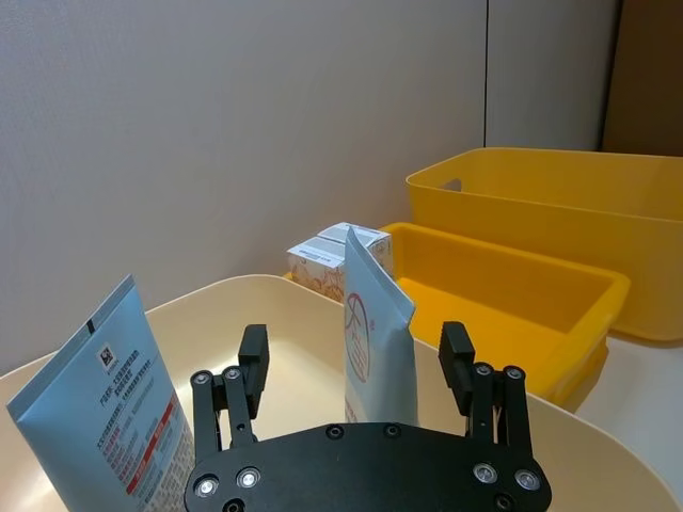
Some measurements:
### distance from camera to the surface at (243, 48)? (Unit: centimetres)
34.5

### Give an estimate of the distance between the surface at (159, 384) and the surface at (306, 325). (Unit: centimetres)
19.7

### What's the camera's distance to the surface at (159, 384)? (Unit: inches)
6.8

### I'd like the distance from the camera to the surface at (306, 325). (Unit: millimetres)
364

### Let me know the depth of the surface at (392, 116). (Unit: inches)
18.9

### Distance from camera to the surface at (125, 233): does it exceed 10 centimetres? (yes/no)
Yes

